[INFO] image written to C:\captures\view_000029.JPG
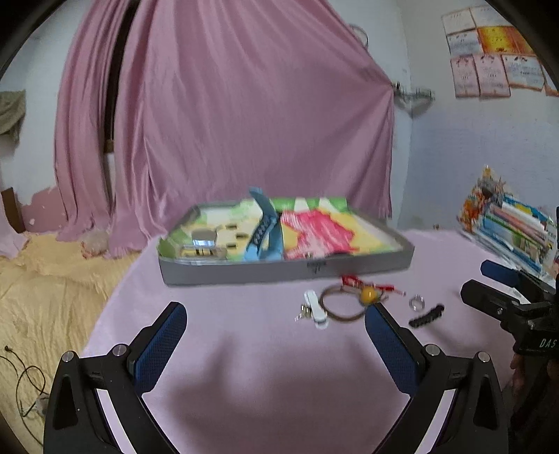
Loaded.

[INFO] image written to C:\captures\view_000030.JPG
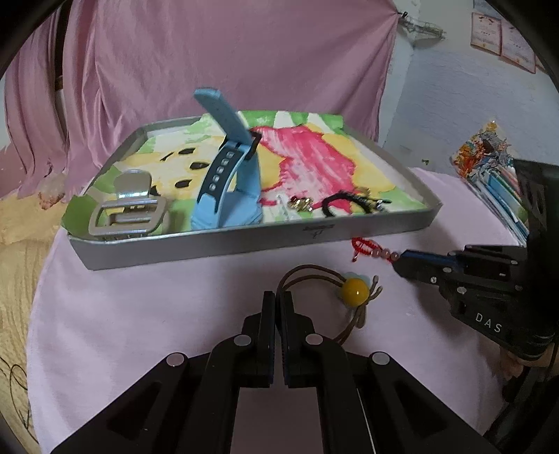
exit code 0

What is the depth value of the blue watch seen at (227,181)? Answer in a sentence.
From the viewpoint of this photo, the blue watch seen at (227,181) is 12.3 cm away.
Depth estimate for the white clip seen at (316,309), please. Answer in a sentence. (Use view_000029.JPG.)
The distance from the camera to the white clip seen at (316,309) comes out to 20.9 cm.
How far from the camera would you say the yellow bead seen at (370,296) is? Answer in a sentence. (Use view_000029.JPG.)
The camera sees the yellow bead seen at (370,296) at a depth of 20.1 cm.
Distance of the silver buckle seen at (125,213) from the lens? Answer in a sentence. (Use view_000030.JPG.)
The distance between the lens and the silver buckle seen at (125,213) is 13.8 cm.
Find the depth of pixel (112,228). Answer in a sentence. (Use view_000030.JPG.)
In camera coordinates, pixel (112,228) has a depth of 10.9 cm.
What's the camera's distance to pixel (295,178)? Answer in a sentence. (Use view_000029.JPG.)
The camera is separated from pixel (295,178) by 106.4 cm.
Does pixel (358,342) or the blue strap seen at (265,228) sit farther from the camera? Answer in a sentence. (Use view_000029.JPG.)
Of pixel (358,342) and the blue strap seen at (265,228), the one with the larger depth is the blue strap seen at (265,228).
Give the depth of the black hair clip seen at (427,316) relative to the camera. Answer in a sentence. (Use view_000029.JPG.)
The camera sees the black hair clip seen at (427,316) at a depth of 18.6 cm.
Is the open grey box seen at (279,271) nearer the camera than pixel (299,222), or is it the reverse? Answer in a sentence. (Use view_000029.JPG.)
Of the open grey box seen at (279,271) and pixel (299,222), the lower depth value goes to the open grey box seen at (279,271).
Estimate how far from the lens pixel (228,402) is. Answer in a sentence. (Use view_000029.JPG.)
In camera coordinates, pixel (228,402) has a depth of 11.5 cm.
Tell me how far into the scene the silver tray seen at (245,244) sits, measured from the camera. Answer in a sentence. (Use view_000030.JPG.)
The photo places the silver tray seen at (245,244) at a depth of 14.2 cm.
